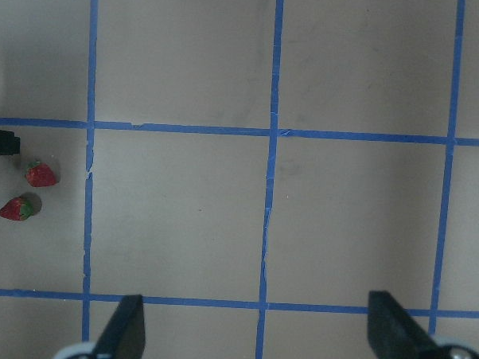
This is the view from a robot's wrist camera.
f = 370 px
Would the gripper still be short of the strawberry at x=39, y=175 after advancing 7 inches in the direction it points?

Yes

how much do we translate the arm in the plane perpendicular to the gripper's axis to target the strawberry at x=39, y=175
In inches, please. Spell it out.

Left: ten inches, up: one inch

